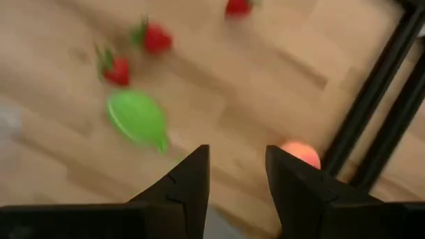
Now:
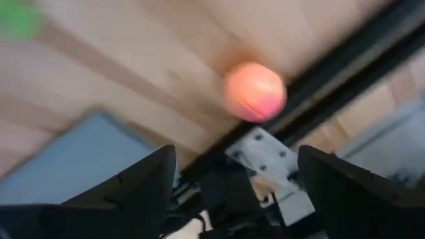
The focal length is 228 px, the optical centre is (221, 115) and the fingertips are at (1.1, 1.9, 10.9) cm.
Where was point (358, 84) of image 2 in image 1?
[379, 149]
